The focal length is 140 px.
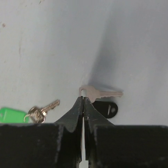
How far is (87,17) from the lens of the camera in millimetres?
158

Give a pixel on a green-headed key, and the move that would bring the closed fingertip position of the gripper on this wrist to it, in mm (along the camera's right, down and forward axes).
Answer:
[10, 114], offset (-108, 28, 52)

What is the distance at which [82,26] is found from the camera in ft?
0.53

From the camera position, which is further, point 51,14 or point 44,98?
point 44,98

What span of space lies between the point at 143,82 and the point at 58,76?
0.11 meters

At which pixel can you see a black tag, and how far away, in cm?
(108, 109), 17.4 cm

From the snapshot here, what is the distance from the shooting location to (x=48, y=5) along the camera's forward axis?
0.535 feet

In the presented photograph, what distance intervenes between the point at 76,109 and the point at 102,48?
0.287 ft

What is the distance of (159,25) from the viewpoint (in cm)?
14.6

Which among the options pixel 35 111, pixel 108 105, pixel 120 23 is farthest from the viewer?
pixel 35 111

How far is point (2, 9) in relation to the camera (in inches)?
6.85

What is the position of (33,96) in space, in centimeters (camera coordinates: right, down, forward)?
(-7.1, 1.7, 19.2)

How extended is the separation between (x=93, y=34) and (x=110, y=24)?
0.87 inches

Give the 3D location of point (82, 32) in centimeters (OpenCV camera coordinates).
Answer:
(-0.2, -6.2, 16.3)

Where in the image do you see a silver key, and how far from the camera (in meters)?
(97, 92), 0.172 meters

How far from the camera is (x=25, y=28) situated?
0.17 metres

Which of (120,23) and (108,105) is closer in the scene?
(120,23)

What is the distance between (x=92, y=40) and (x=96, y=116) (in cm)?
10.1

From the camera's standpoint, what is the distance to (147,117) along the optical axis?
170mm

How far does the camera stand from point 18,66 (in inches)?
7.36
